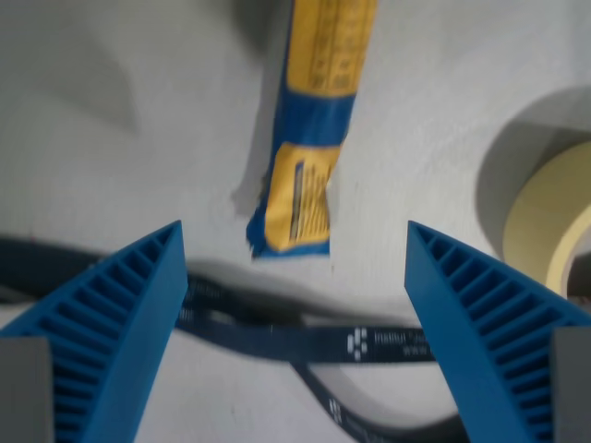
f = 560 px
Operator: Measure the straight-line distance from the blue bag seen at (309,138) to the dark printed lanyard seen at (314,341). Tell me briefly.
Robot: Best guess: 11.1 centimeters.
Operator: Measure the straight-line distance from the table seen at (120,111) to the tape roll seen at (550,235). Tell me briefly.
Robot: Best guess: 19.7 centimeters.
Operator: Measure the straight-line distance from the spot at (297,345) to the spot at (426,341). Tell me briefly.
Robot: Best guess: 6.7 centimeters.
